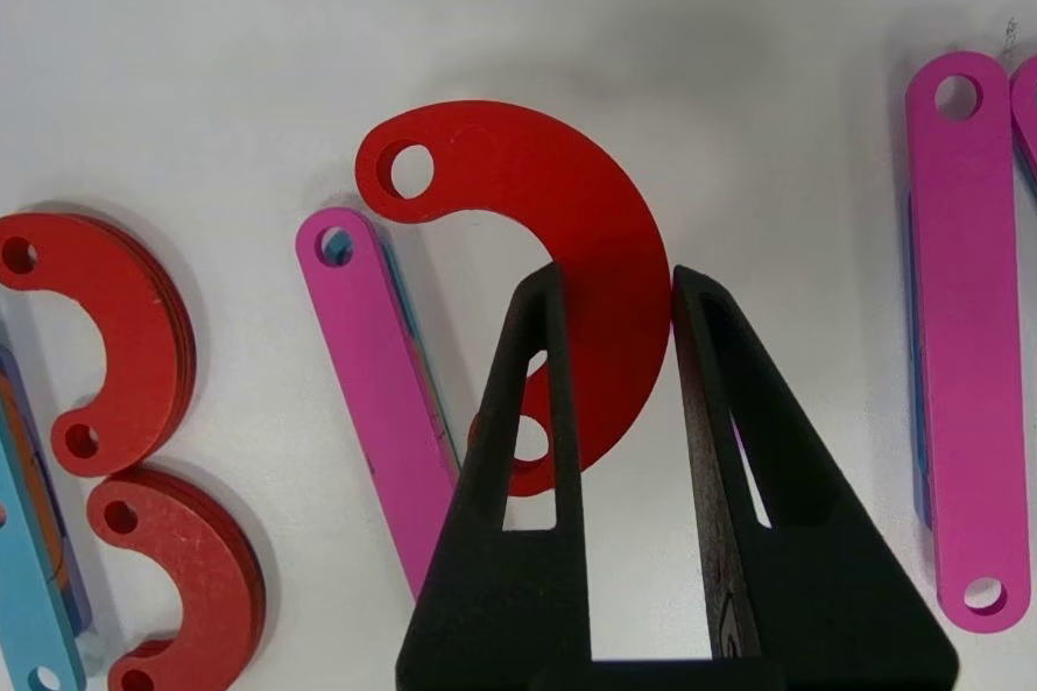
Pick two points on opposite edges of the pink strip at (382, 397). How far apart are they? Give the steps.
Real size ≈ 2.2 cm
Opposite edges: (348, 409), (429, 382)
Size in the image = √((429 − 348)² + (409 − 382)²) = 85 px
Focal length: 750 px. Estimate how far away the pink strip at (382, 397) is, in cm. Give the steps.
Depth = focal length × real size ÷ size in the image = 750 × 2.2 ÷ 85 = 19.4 cm
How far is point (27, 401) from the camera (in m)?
0.206
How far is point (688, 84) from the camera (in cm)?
17.4
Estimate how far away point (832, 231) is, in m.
0.175
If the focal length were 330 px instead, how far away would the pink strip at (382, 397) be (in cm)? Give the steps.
Depth = focal length × real size ÷ size in the image = 330 × 2.2 ÷ 85 = 8.5 cm
